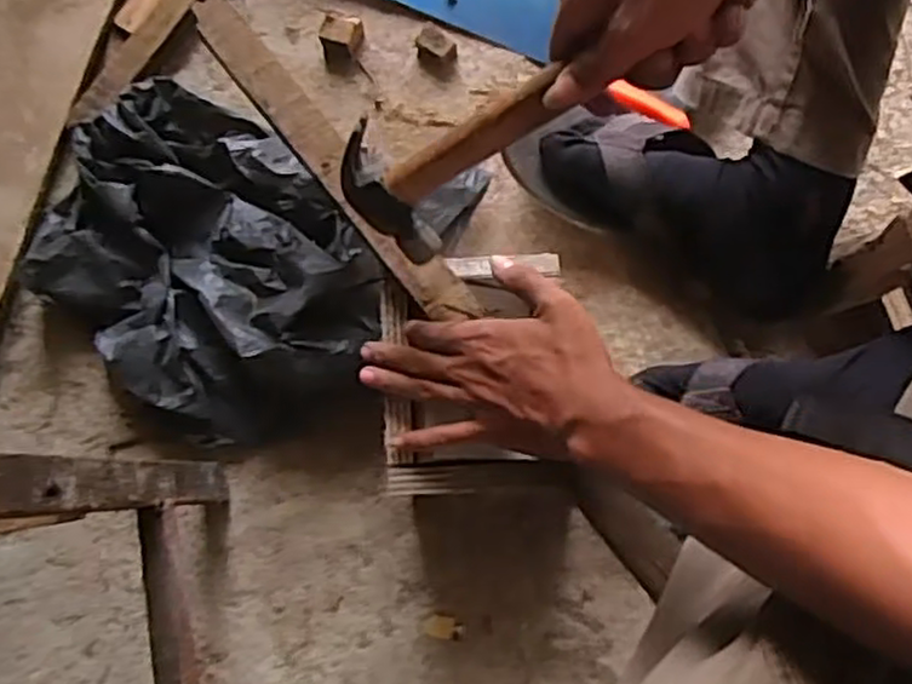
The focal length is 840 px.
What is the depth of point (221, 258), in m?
0.615
